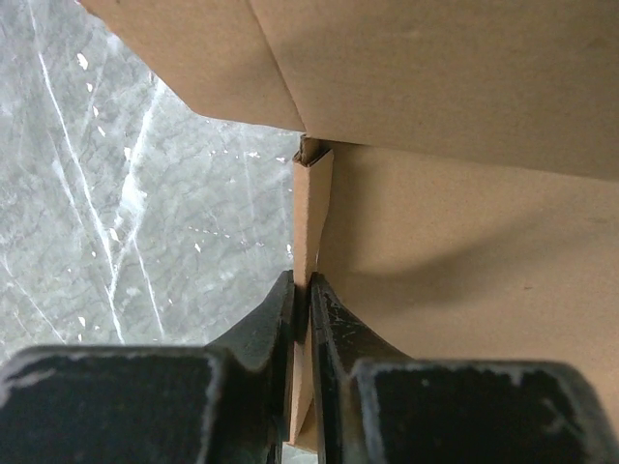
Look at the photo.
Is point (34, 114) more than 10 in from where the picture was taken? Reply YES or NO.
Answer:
NO
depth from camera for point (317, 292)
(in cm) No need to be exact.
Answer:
12 cm
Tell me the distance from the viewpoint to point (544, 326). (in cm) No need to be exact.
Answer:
13 cm
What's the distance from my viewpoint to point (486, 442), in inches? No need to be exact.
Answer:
1 in
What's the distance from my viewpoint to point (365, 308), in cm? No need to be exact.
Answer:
15 cm
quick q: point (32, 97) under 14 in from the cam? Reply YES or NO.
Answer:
YES
